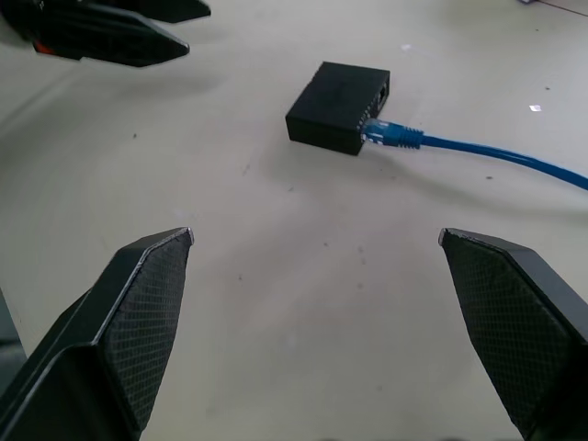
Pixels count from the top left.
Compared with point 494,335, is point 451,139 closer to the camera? No.
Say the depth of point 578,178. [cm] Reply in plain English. 16.8cm.
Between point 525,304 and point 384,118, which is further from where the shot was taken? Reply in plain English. Point 384,118 is further away.
